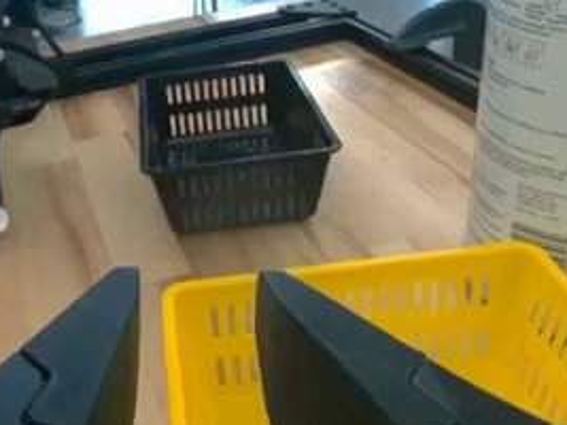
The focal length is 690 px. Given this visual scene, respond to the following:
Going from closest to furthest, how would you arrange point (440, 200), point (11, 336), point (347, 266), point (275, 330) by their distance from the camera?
1. point (275, 330)
2. point (347, 266)
3. point (11, 336)
4. point (440, 200)

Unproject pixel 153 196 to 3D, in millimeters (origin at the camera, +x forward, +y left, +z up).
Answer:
(459, 88, 11)

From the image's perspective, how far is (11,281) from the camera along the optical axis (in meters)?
0.382

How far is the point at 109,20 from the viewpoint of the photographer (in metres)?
2.894

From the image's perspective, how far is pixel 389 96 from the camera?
0.584 meters

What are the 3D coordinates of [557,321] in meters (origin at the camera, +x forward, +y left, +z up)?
(0.287, -0.100, -0.041)

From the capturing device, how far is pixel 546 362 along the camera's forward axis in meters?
0.295

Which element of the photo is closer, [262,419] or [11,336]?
[262,419]

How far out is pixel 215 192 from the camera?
397 millimetres

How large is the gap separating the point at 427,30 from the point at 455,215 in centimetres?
26.0

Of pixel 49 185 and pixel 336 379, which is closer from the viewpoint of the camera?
pixel 336 379

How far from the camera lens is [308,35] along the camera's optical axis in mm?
699

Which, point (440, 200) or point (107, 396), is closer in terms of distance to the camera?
point (107, 396)

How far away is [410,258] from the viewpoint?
0.295 metres

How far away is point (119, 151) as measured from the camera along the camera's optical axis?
0.517 m

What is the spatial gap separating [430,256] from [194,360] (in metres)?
0.104

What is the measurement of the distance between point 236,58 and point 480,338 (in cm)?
44.0

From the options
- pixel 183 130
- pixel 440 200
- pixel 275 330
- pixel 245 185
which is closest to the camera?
pixel 275 330

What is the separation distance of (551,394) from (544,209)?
74 mm

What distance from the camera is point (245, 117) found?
518 millimetres

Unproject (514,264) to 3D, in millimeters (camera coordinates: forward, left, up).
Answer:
(304, -91, -20)

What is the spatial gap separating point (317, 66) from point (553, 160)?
0.376 m

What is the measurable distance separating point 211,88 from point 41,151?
145 millimetres
